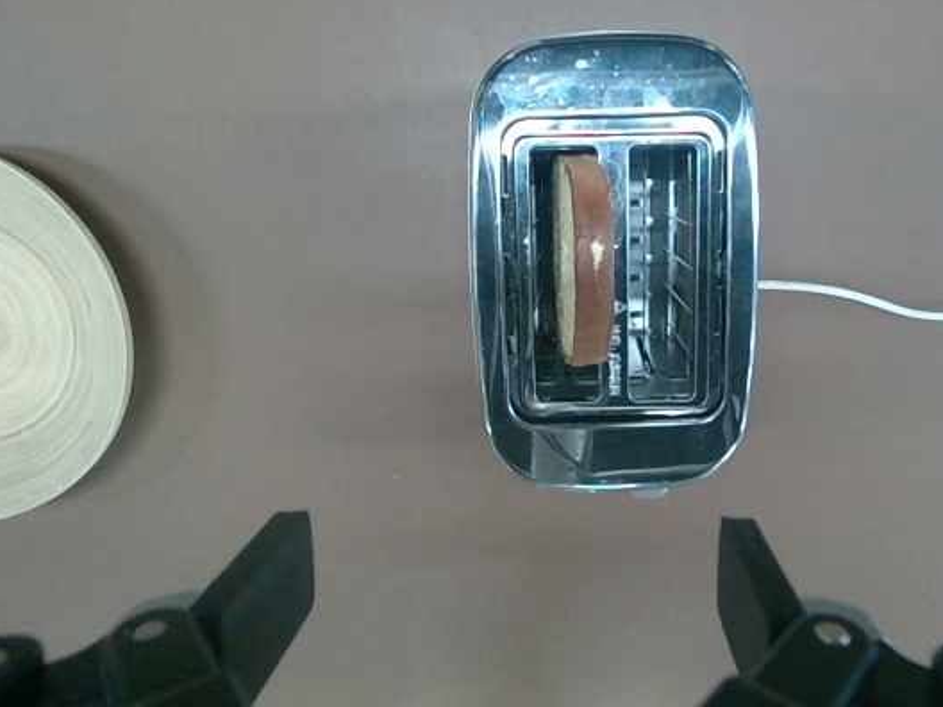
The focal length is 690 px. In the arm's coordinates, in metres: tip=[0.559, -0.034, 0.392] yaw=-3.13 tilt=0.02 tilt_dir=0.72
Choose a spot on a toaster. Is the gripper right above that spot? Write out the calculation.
Toaster: pixel (638, 113)
Spot straight below the gripper: (551, 336)
Offset right in the picture ≈ 0.047 m
Offset up in the picture ≈ 0.120 m
Picture right, in the arm's axes = (cos(yaw), sin(yaw)) = (cos(-3.13), sin(-3.13)) = (-1.000, -0.012)
Picture up, in the arm's axes = (-sin(yaw), cos(yaw)) = (0.012, -1.000)
Move = offset right × picture right + offset up × picture up = 0.047 × (-1.000, -0.012) + 0.120 × (0.012, -1.000) = (-0.046, -0.121) m
New position = tip + move = (0.559, -0.034) + (-0.046, -0.121) = (0.513, -0.155) m
Distance to move = √((-0.046)² + (-0.121)²) = 0.129 m
Lined up (within 0.02 m)? 0.129 ≥ 0.02, so no
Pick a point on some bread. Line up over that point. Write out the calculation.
Bread: pixel (583, 190)
Spot straight below the gripper: (551, 336)
Offset right in the picture ≈ 0.018 m
Offset up in the picture ≈ 0.081 m
Picture right, in the arm's axes = (cos(yaw), sin(yaw)) = (cos(-3.13), sin(-3.13)) = (-1.000, -0.012)
Picture up, in the arm's axes = (-sin(yaw), cos(yaw)) = (0.012, -1.000)
Move = offset right × picture right + offset up × picture up = 0.018 × (-1.000, -0.012) + 0.081 × (0.012, -1.000) = (-0.017, -0.081) m
New position = tip + move = (0.559, -0.034) + (-0.017, -0.081) = (0.542, -0.115) m
Distance to move = √((-0.017)² + (-0.081)²) = 0.083 m
Lined up already (within 0.02 m)? 0.083 ≥ 0.02, so no
